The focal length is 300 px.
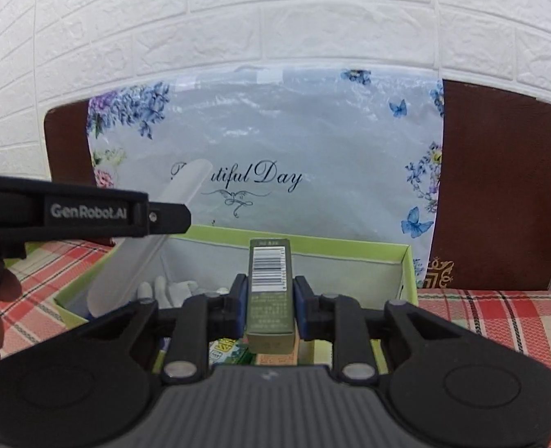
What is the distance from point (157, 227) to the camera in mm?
132

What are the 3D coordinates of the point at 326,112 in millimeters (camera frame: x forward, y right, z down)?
(299, 53, -116)

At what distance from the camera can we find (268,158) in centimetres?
33.5

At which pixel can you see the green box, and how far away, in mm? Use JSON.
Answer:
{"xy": [405, 259], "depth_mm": 249}

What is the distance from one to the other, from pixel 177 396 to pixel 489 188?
1.152 ft

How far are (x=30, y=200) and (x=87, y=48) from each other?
1.516 feet

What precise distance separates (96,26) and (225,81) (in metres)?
0.275

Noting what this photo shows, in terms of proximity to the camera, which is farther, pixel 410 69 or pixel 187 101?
pixel 187 101

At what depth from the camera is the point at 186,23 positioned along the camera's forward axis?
0.315 meters

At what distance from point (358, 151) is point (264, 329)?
0.242 m

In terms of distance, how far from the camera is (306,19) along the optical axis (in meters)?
0.281

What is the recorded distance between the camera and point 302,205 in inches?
13.57

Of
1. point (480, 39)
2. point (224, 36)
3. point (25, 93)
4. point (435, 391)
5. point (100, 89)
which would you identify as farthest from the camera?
point (25, 93)

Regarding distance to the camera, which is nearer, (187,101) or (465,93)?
(465,93)

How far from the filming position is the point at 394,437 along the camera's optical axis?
0.127 feet

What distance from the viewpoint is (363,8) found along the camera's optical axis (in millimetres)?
259

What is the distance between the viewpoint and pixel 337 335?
7.6 centimetres

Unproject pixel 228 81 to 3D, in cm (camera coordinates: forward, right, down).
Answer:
(31.4, -5.3, -16.1)
